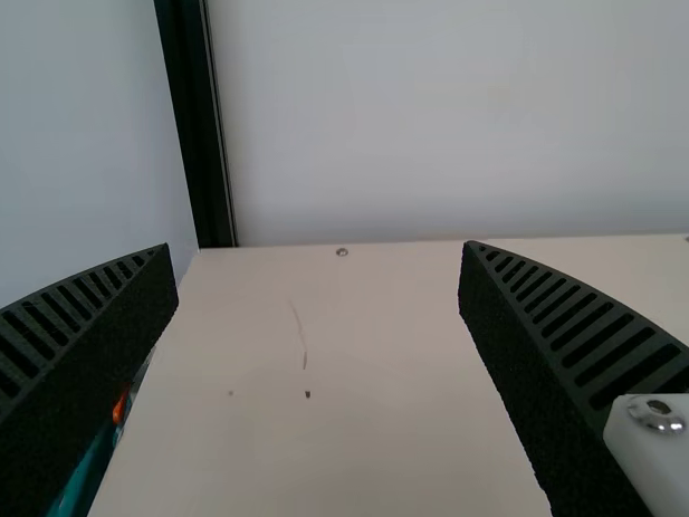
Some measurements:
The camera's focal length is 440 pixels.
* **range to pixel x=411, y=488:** 274 mm
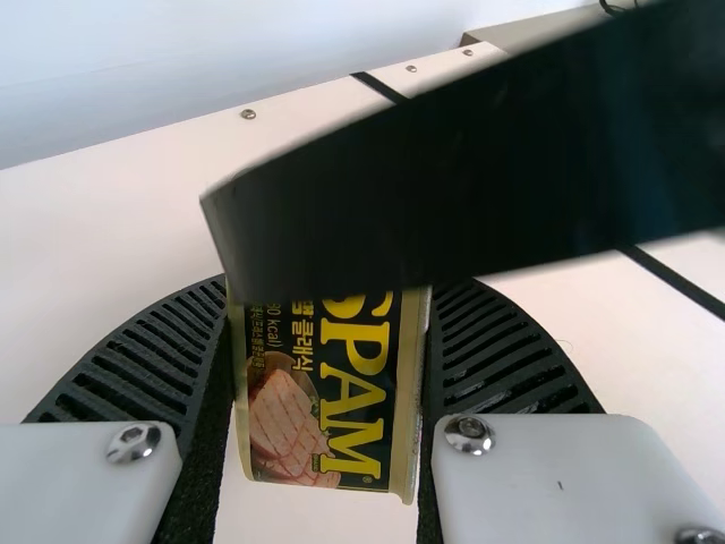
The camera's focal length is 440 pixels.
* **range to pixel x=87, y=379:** 85 mm
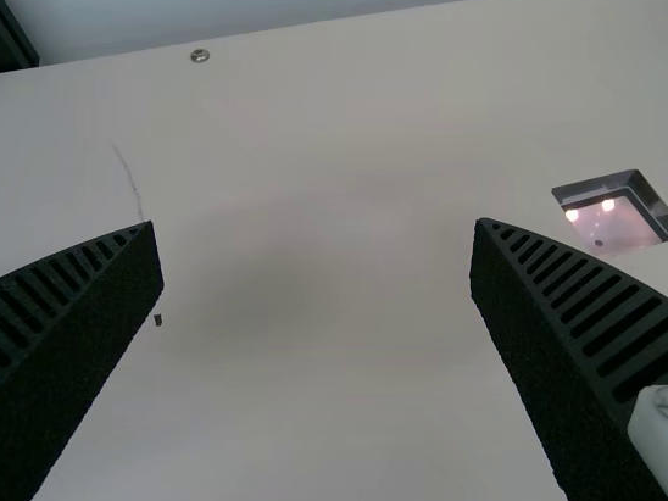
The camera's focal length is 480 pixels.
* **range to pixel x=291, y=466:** 210 mm
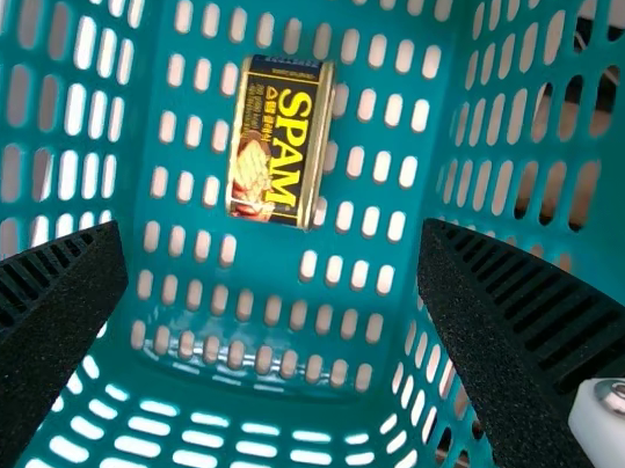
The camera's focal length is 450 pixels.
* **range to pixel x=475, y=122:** 258 mm
